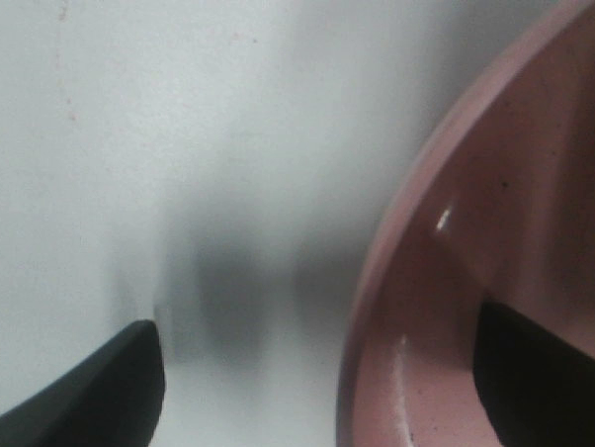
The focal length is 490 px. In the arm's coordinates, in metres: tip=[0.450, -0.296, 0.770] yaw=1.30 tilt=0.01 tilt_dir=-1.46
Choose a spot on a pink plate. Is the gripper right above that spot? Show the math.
Pink plate: pixel (389, 287)
Where the gripper would land: (328, 359)
Offset right in the picture ≈ 0.013 m
Offset up in the picture ≈ 0.022 m
Picture right, in the arm's axes = (cos(yaw), sin(yaw)) = (cos(1.30), sin(1.30)) = (0.267, 0.964)
Picture up, in the arm's axes = (-sin(yaw), cos(yaw)) = (-0.964, 0.267)
Move = offset right × picture right + offset up × picture up = 0.013 × (0.267, 0.964) + 0.022 × (-0.964, 0.267) = (-0.018, 0.018) m
Goal = tip + move = (0.450, -0.296) + (-0.018, 0.018) = (0.432, -0.278) m
Length of the move = √((-0.018)² + 0.018²) = 0.025 m
Lined up (within 0.02 m)? 0.025 ≥ 0.02, so no
